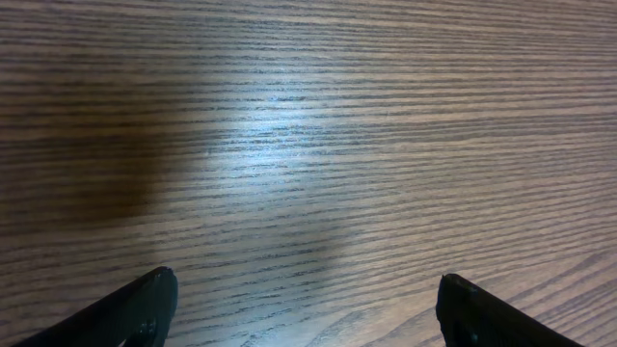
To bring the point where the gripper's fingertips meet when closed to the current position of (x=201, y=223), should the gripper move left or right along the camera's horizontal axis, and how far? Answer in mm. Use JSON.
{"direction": "left", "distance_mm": 43}

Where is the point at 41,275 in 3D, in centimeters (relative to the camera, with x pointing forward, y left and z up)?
(11.2, 9.6, -3.6)

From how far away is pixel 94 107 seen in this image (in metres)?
0.110

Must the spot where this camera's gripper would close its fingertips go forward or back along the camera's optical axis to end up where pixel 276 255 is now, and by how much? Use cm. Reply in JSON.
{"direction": "forward", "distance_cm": 4.4}

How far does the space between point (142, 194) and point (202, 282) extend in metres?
0.044

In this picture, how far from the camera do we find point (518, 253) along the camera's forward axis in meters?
0.189

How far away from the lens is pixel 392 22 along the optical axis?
14.3 centimetres

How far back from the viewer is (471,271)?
0.179 m

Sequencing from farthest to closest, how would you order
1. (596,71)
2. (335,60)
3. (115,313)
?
(596,71) → (335,60) → (115,313)

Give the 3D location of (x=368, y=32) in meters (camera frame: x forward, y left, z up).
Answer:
(0.140, -0.027, 0.064)

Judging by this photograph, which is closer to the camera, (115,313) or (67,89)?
(115,313)

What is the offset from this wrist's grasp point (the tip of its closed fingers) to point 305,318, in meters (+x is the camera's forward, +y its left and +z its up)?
(0.053, 0.001, -0.035)

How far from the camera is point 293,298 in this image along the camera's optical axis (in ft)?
0.475

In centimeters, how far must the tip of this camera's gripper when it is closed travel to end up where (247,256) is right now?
4.8

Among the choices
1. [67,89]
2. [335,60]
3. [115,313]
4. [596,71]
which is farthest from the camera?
[596,71]

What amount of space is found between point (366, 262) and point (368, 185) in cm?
3.9

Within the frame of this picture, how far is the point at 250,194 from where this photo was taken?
13.2 cm

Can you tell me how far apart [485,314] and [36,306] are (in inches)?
5.74

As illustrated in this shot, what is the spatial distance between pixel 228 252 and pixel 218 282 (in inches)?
0.55

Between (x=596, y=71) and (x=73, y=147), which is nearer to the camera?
(x=73, y=147)

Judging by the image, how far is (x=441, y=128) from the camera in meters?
0.159

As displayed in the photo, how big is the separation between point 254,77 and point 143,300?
8.8 cm

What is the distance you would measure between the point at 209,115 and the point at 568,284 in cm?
25.0

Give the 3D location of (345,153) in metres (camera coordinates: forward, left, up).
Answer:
(0.144, -0.016, 0.009)

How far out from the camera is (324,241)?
0.480ft

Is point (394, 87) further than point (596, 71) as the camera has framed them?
No

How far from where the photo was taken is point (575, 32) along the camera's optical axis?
0.594 feet
